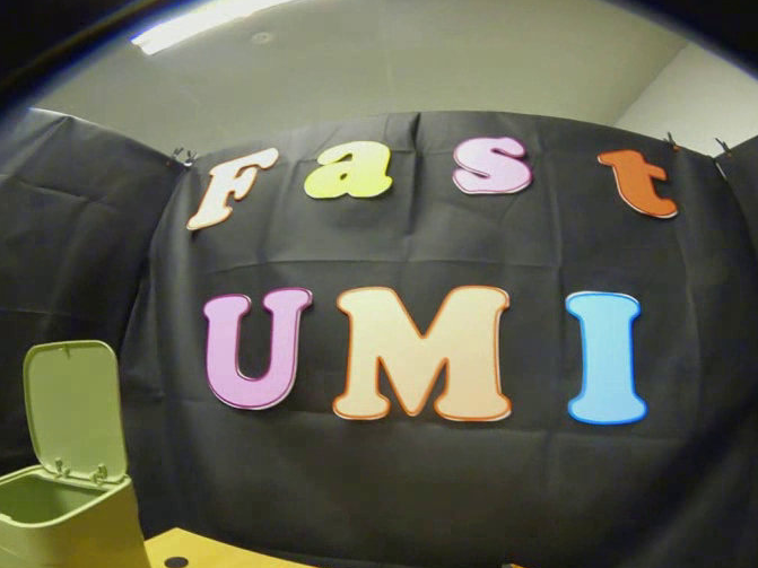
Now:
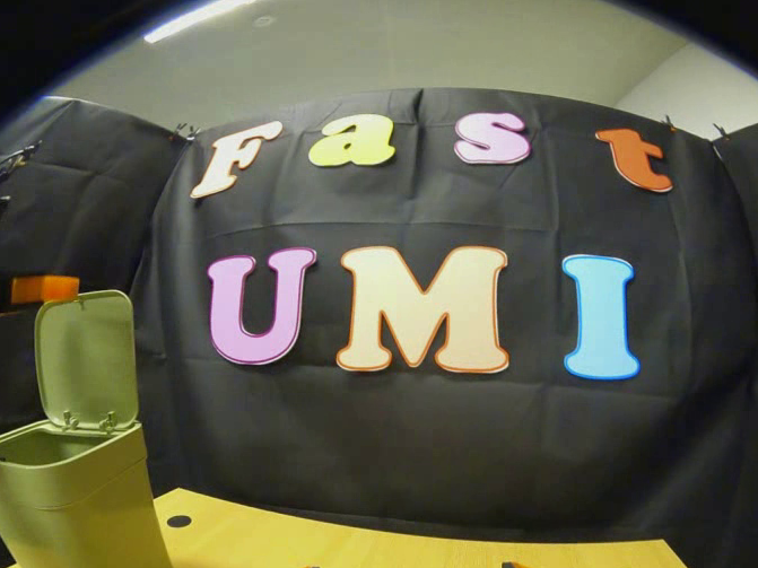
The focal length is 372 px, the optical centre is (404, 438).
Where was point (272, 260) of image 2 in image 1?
[268, 300]
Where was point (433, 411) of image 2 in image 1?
[432, 460]
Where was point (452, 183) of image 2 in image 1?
[451, 216]
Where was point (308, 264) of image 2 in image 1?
[304, 306]
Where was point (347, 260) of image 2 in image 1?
[343, 302]
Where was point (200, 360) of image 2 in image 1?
[197, 402]
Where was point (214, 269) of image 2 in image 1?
[209, 307]
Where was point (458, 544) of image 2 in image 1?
out of view
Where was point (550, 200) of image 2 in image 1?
[553, 232]
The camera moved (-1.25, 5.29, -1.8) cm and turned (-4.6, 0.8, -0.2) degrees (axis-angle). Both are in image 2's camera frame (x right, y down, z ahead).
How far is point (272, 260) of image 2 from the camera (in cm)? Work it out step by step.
In image 1: (268, 300)
Lens distortion: too large to triangulate
Depth: about 74.6 cm
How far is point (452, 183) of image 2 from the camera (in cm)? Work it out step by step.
In image 1: (451, 216)
Lens distortion: too large to triangulate
Depth: about 66.8 cm
